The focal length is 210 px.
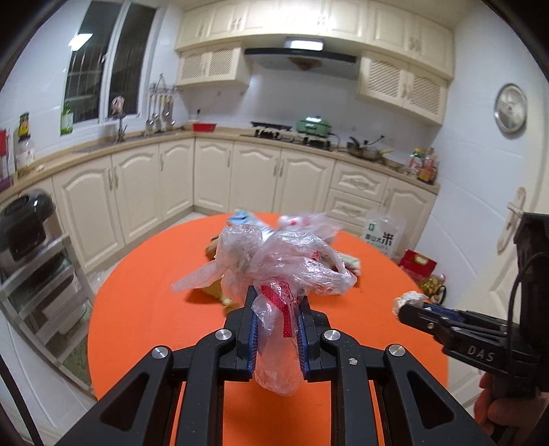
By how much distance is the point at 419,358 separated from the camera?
182mm

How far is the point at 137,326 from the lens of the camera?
188mm

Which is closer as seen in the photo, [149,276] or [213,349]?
[213,349]

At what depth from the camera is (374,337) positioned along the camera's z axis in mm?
216

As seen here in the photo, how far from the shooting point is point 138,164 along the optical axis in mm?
1086

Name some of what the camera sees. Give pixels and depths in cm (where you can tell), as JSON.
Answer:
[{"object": "paper ball", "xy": [410, 298]}, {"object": "metal rack", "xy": [41, 274]}, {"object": "round orange table", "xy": [143, 308], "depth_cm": 21.1}]

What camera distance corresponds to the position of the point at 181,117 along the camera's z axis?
1.798 metres

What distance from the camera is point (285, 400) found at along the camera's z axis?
5.89 inches

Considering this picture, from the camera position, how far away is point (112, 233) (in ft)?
3.460

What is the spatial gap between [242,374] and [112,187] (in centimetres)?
132.4

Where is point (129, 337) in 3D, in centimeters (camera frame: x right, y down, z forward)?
(-15.2, 11.0, 17.3)

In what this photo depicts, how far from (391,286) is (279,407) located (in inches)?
9.82

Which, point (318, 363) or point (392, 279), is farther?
point (392, 279)

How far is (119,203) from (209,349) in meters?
1.347

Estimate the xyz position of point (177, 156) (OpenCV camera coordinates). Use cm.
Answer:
(-67.2, -54.3, 135.2)

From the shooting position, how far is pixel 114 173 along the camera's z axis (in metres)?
0.954

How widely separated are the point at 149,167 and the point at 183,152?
0.994 ft

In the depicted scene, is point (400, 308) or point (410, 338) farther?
point (410, 338)
